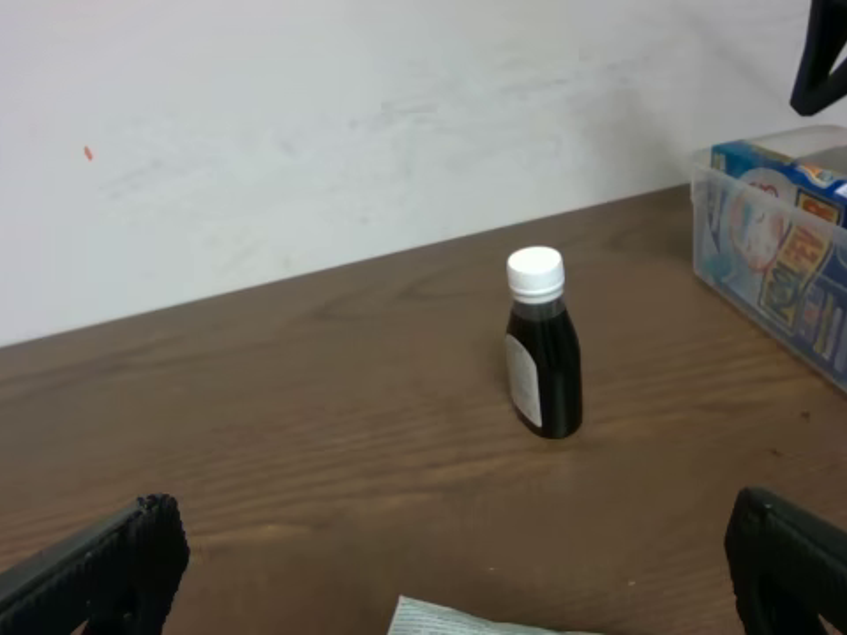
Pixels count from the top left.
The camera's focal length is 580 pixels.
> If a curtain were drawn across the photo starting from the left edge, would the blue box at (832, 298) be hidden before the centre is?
No.
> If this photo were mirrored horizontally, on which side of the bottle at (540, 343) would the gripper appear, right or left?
Right.
